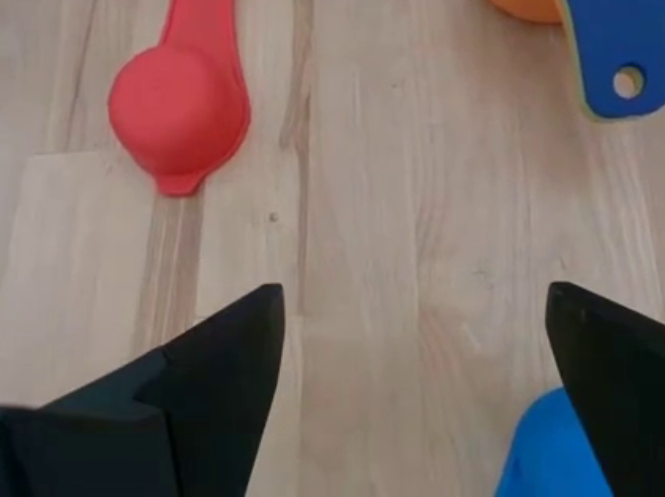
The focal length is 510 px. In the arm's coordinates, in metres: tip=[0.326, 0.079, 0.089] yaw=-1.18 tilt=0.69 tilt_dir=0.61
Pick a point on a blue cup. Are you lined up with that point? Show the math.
Blue cup: pixel (556, 447)
Where the gripper would land, going straight down: (433, 338)
Gap right in the image ~ 0.040 m
Gap up in the image ~ -0.037 m
Image right, in the arm's axes = (cos(yaw), sin(yaw)) = (cos(-1.18), sin(-1.18)) = (0.381, -0.925)
Image up, in the arm's axes = (-sin(yaw), cos(yaw)) = (0.925, 0.381)
Move = gap right * image right + gap up * image up = 0.040 * (0.381, -0.925) + (-0.037) * (0.925, 0.381) = (-0.019, -0.051) m
Target = tip + move = (0.326, 0.079) + (-0.019, -0.051) = (0.307, 0.028) m
Length of the move = sqrt((-0.019)**2 + (-0.051)**2) = 0.054 m
Lined up (within 0.02 m)? 0.054 >= 0.02, so no
